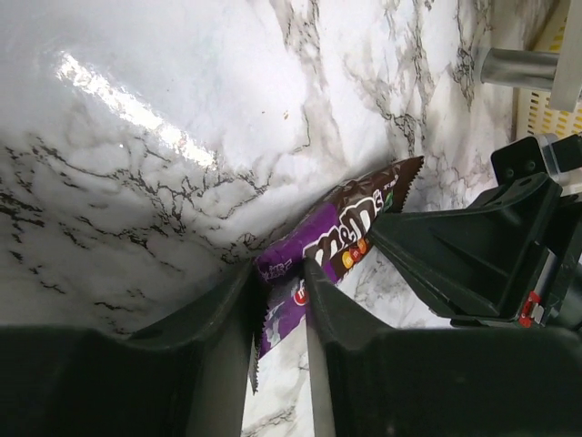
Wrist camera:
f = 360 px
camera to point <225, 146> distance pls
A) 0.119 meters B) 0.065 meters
A
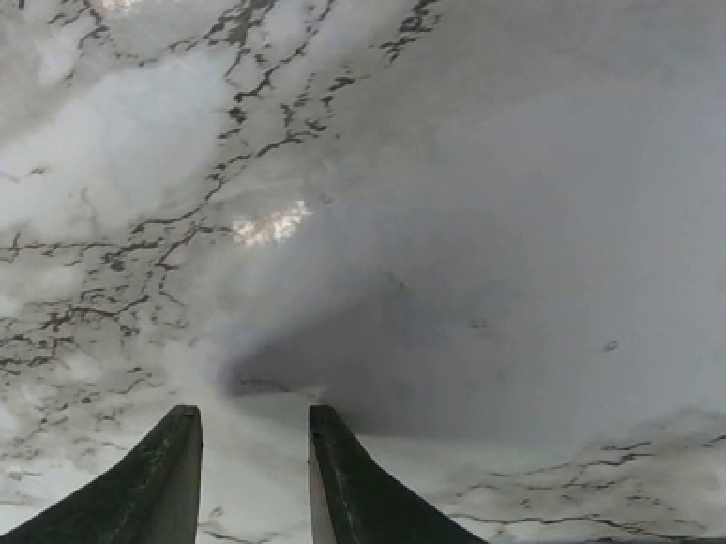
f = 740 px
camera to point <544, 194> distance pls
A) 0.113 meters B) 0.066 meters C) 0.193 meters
A
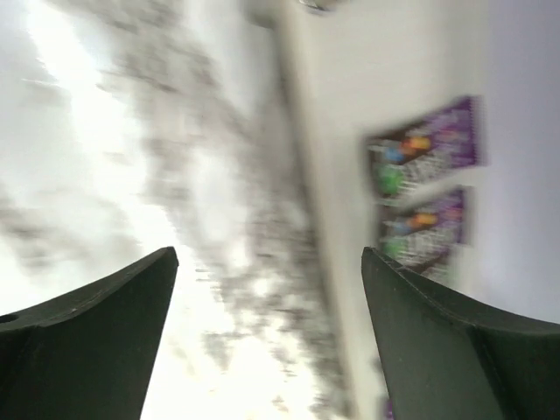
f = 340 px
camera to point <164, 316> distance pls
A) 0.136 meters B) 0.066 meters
A
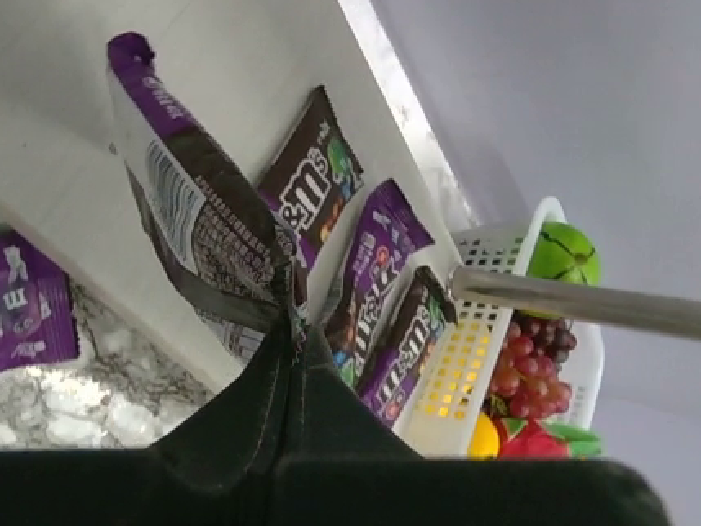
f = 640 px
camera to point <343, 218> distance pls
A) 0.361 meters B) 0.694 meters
A
